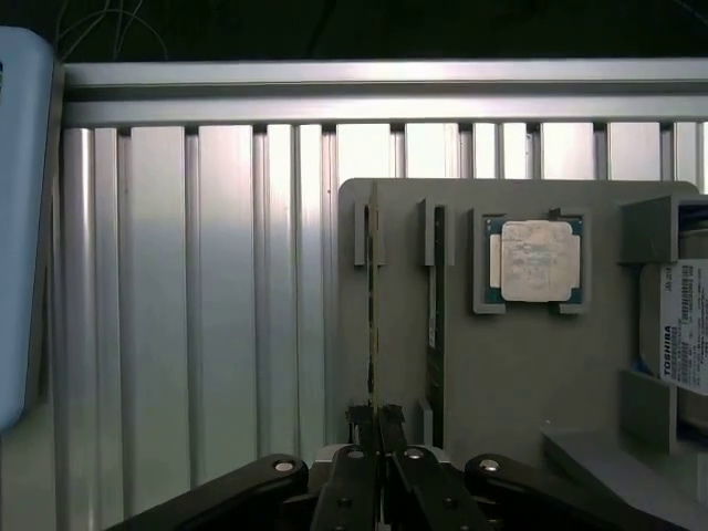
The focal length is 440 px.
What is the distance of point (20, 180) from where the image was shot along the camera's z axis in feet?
0.72

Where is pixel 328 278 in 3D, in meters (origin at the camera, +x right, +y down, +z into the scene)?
(-0.014, 0.004, 0.252)

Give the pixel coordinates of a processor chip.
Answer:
[535, 259]

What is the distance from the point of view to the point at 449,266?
244 mm

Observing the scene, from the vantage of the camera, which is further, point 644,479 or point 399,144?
point 399,144

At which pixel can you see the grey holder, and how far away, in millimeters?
(520, 376), 244 millimeters

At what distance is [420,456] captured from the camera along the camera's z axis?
107 mm

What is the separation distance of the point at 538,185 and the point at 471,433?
145mm

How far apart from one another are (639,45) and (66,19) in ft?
4.82

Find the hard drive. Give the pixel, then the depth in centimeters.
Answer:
[686,332], 20.4 centimeters

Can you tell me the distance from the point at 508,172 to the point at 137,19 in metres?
1.22

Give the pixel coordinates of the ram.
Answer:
[374,309]

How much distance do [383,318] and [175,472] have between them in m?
0.15

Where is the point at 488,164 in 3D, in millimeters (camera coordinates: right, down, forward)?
(79, -62, 252)

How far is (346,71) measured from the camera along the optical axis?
25.2cm

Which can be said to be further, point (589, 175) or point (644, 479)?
point (589, 175)

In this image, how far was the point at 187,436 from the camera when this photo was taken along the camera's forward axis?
9.83 inches

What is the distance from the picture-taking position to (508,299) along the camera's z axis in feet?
0.76

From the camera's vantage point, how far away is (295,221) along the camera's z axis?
253 millimetres

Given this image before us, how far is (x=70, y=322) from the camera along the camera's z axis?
0.825 ft
